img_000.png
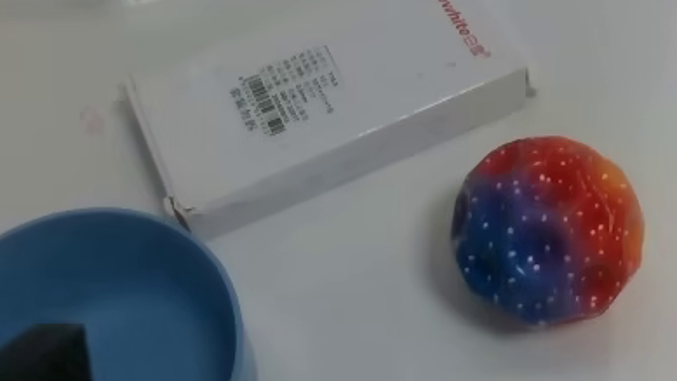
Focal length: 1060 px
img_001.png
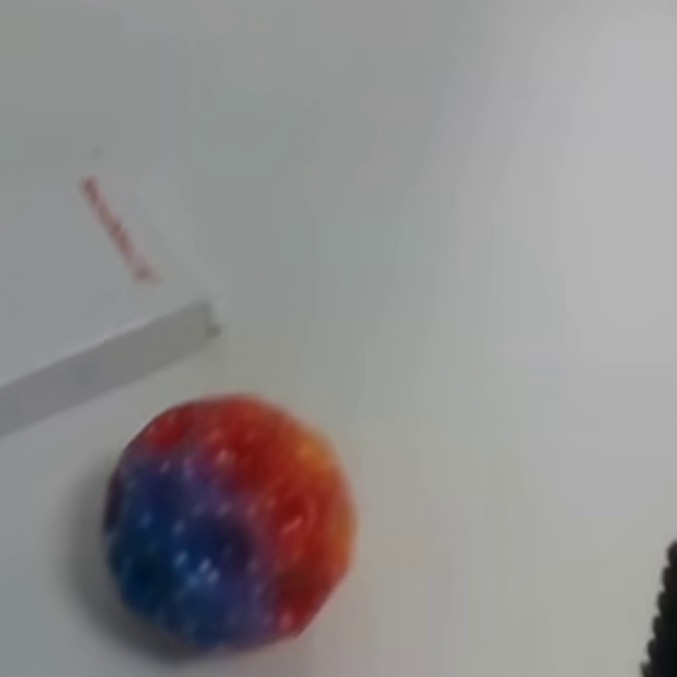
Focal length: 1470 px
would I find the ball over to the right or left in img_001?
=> Left.
